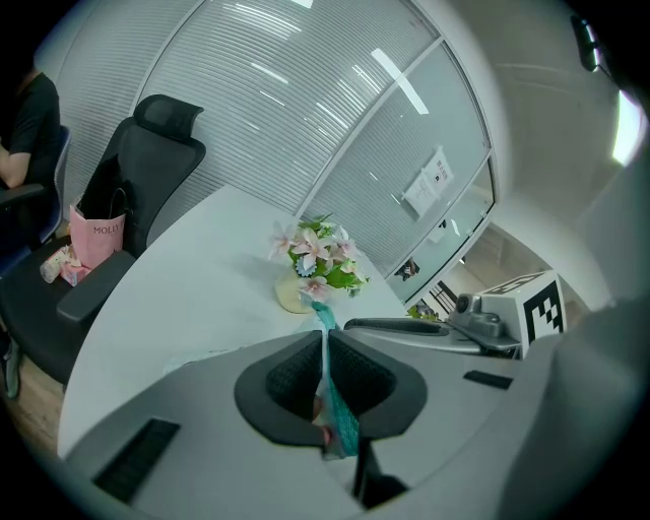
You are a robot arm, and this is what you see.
Query: I need to know: is point 454,172 nearer the camera than point 264,187 is?
Result: no
Query: Camera-to-point 408,161 range? Answer in cm.
Result: 83.6
Query: Roughly how much farther back than point 243,333 is point 191,226? Answer in cm.
Result: 9.1
